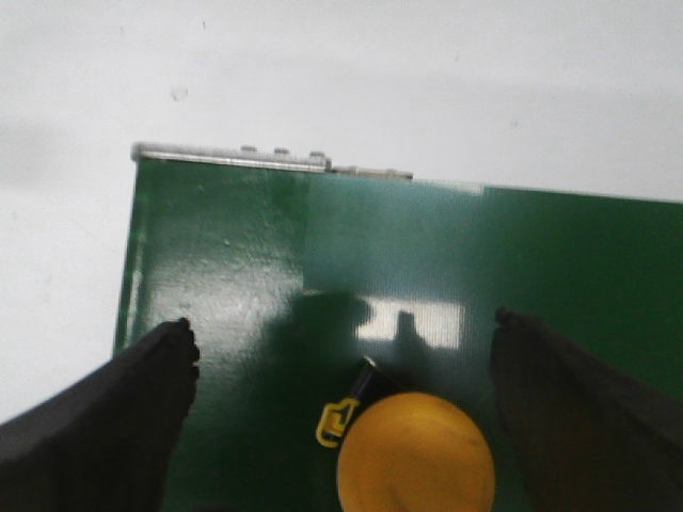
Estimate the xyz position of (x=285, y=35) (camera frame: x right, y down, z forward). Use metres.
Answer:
(-0.031, -0.108, 0.290)

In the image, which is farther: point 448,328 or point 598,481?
point 448,328

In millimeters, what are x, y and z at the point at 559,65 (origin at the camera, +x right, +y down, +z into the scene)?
(119, -92, 289)

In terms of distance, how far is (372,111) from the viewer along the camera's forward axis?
0.936 ft

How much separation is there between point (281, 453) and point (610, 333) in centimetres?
13.3

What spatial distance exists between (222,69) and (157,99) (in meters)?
0.039

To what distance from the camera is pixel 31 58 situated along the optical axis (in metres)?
0.285

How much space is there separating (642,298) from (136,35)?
0.912 ft

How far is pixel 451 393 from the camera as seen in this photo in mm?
199

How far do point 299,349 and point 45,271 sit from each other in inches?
6.09

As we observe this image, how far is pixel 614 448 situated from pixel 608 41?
278 mm

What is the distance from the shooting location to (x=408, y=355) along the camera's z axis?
0.659 feet

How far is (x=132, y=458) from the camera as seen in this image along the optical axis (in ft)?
0.280

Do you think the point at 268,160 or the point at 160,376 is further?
the point at 268,160

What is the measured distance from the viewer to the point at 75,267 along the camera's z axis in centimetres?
27.1

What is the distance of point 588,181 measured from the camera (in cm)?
28.1

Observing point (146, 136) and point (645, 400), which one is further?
point (146, 136)

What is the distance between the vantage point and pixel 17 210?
274 millimetres

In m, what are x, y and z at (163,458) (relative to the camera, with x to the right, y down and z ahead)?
(-0.033, 0.042, 0.097)

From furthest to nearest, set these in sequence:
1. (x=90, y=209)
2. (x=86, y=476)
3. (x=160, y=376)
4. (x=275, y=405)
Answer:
(x=90, y=209) → (x=275, y=405) → (x=160, y=376) → (x=86, y=476)

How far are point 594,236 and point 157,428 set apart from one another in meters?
0.177

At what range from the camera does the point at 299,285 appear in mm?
204

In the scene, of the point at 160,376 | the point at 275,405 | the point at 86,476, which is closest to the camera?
the point at 86,476
